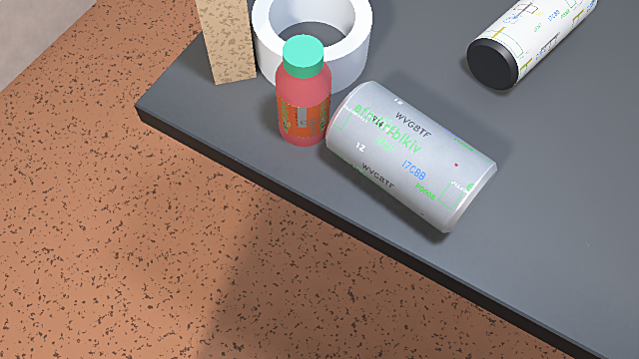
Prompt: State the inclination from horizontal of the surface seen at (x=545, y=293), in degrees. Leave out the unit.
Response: 0

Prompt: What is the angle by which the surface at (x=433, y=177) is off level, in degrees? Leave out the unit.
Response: 34

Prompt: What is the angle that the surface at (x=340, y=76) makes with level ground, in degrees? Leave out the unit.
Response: 90

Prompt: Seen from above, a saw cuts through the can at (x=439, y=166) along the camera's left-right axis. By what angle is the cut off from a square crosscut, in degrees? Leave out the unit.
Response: 52

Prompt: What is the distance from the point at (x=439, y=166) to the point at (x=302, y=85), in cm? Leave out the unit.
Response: 11.6

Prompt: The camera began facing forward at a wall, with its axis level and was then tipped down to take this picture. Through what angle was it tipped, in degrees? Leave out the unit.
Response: 63

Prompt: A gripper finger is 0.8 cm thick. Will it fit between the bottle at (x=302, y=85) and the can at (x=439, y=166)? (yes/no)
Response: yes

